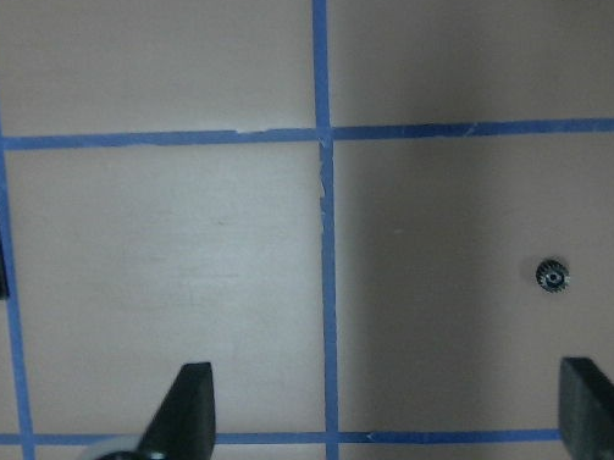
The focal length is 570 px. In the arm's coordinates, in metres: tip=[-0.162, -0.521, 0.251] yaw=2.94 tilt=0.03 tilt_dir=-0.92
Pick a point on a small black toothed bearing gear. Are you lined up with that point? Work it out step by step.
Small black toothed bearing gear: pixel (551, 271)
Where the gripper would land: (366, 214)
Error right in the image ≈ 0.135 m
Error up in the image ≈ -0.044 m
Image right, in the arm's axes = (cos(yaw), sin(yaw)) = (cos(2.94), sin(2.94)) = (-0.980, 0.200)
Image up, in the arm's axes = (-sin(yaw), cos(yaw)) = (-0.200, -0.980)
Move = error right × image right + error up × image up = 0.135 × (-0.980, 0.200) + (-0.044) × (-0.200, -0.980) = (-0.123, 0.070) m
Goal = tip + move = (-0.162, -0.521) + (-0.123, 0.070) = (-0.285, -0.451) m
Distance to move = √((-0.123)² + 0.070²) = 0.142 m
Lined up (within 0.02 m)? 0.142 ≥ 0.02, so no
